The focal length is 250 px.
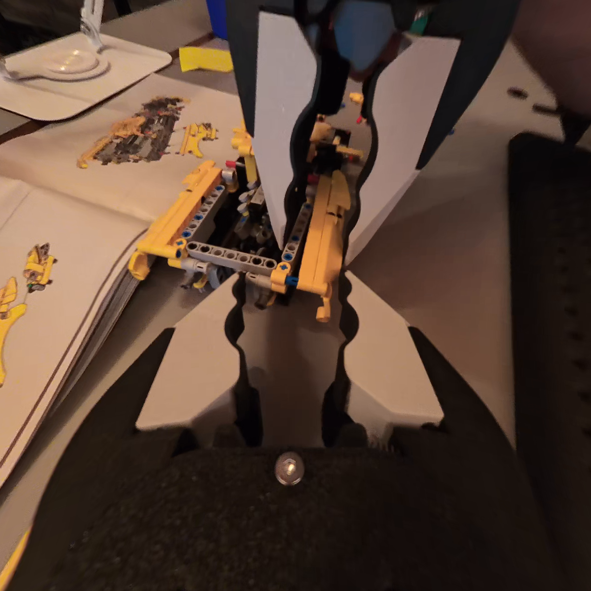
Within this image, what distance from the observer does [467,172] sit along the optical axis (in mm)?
297

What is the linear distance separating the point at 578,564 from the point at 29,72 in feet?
2.11

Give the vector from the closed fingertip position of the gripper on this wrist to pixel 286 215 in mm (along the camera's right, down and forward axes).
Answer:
(-5, -30, -16)

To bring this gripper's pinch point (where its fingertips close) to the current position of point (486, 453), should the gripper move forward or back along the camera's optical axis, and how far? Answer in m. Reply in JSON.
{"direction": "back", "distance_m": 0.097}

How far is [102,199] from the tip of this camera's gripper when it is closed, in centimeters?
18.4

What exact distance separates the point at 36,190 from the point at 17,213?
22mm

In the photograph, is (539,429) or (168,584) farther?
(539,429)

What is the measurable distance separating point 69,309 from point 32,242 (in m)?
0.07

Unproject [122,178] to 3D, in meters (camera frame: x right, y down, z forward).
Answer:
(-0.154, -0.104, 0.221)

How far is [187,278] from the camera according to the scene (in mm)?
153

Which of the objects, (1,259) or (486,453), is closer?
(486,453)

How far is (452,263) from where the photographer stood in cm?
22.5

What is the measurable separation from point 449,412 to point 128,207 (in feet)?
0.83

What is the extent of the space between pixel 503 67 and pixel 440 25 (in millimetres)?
642

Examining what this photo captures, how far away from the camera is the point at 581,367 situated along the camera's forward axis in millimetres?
163

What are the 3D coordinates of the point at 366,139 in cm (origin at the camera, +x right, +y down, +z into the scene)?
(9.0, -19.8, 31.5)

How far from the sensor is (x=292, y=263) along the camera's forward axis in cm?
14.4

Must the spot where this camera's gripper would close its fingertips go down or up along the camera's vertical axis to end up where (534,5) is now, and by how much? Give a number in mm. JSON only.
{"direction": "up", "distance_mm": 184}

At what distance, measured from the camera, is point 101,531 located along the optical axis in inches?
1.64

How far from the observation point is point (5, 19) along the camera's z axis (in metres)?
1.50

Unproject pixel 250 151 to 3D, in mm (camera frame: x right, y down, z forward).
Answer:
(-31, -98, 169)

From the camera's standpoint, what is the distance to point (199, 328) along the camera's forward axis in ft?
0.30

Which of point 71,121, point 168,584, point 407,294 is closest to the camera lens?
point 168,584

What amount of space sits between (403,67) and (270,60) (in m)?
0.05

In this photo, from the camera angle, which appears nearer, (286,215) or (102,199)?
(286,215)

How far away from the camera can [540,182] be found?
0.27 metres

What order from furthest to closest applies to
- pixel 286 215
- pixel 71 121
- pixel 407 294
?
pixel 71 121, pixel 407 294, pixel 286 215
